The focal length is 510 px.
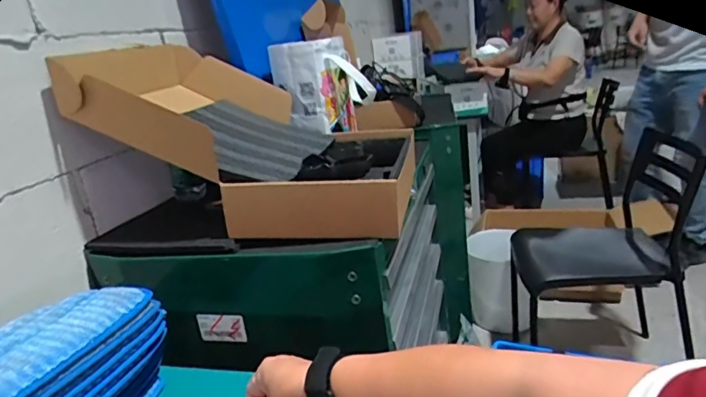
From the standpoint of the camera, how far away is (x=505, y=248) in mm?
2046

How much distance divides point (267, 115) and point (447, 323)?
30.78 inches

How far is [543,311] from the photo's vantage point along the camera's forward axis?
2127 mm

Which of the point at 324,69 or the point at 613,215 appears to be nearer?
the point at 324,69

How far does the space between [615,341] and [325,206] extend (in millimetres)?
1620

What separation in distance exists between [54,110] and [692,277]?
2.49m

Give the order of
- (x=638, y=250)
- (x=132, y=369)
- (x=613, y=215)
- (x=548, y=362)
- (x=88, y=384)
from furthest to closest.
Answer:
(x=613, y=215)
(x=638, y=250)
(x=132, y=369)
(x=88, y=384)
(x=548, y=362)

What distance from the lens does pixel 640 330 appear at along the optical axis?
75.47 inches

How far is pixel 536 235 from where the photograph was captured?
1704 millimetres

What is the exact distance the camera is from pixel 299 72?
1100 millimetres

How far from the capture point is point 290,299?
0.76 metres

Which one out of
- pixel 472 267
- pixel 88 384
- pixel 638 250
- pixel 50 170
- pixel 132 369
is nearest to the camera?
pixel 88 384

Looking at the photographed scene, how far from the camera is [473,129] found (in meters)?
2.66

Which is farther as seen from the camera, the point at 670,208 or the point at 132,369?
the point at 670,208

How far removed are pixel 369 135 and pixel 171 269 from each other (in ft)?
1.57

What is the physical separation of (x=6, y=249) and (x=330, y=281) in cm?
43.7

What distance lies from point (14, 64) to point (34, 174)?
6.11 inches

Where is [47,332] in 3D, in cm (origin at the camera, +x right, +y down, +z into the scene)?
(-32.1, 14.1, 53.5)

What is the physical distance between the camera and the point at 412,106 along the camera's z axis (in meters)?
1.54

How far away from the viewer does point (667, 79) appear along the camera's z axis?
2.16 metres

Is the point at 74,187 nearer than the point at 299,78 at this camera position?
Yes

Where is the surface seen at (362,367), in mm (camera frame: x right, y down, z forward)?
(8, 137, 412)

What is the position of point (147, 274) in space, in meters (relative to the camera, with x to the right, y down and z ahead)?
(-0.311, 0.114, 0.768)
